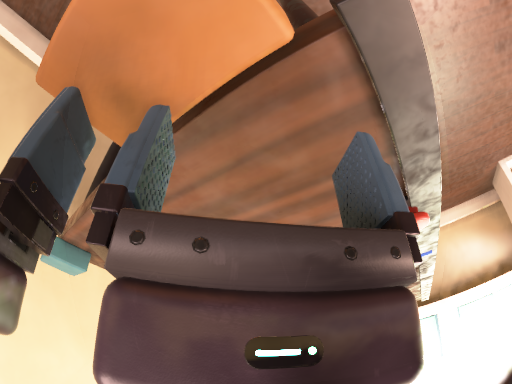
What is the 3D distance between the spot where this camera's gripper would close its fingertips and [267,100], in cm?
7.4

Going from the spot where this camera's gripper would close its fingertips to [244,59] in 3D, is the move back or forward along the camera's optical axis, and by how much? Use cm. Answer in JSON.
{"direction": "back", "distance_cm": 1.8}

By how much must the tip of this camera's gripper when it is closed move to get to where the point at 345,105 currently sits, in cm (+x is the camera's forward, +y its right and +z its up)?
(5.8, 7.1, 4.6)

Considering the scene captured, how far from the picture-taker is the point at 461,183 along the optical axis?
147.1 centimetres

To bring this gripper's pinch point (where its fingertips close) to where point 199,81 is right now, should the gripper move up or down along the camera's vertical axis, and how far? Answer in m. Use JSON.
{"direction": "up", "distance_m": 0.033}

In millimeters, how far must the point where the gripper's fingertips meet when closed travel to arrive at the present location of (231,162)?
119

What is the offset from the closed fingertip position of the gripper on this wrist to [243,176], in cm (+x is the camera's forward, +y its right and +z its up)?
(13.3, -1.6, -0.9)

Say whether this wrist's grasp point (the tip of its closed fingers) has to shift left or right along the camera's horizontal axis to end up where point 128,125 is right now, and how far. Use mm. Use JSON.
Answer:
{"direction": "left", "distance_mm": 86}

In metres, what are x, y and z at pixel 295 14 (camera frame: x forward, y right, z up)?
(0.288, 0.057, 0.256)

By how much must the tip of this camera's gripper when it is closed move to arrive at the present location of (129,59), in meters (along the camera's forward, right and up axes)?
(-0.023, -0.070, 0.044)

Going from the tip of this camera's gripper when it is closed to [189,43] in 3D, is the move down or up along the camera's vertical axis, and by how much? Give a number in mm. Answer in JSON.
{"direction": "up", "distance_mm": 47}

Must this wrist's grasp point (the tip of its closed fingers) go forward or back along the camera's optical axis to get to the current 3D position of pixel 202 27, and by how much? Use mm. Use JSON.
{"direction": "back", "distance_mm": 33}

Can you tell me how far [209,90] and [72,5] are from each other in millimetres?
94

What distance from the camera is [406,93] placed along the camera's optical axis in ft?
0.53

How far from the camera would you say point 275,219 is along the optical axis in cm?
33.4

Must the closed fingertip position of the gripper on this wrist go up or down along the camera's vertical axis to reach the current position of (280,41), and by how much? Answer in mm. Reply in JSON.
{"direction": "up", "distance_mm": 47}

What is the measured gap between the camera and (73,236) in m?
0.41

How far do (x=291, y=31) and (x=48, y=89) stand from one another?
0.15m

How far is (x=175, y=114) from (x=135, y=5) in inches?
2.73

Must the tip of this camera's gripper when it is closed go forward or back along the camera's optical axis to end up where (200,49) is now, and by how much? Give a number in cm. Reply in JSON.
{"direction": "back", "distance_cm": 2.3}
